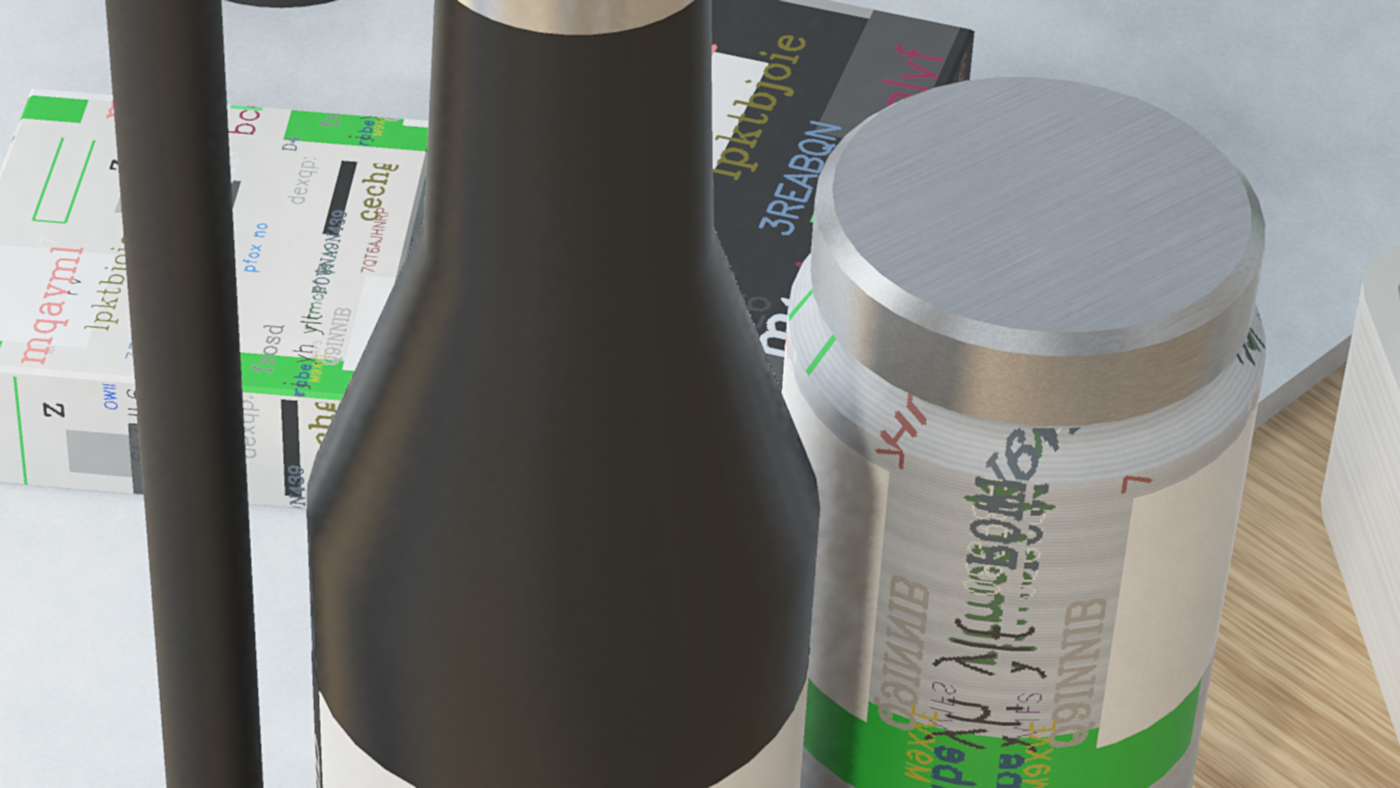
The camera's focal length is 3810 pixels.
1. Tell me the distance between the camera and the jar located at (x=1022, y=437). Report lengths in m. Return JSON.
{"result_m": 0.461}
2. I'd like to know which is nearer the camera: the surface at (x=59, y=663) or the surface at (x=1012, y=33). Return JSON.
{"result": "surface at (x=59, y=663)"}
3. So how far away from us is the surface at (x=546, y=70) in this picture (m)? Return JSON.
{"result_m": 0.387}
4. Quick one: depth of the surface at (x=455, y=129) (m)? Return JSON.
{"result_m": 0.399}
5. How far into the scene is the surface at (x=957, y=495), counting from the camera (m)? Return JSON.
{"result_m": 0.464}
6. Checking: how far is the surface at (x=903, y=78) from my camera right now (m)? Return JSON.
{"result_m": 0.665}
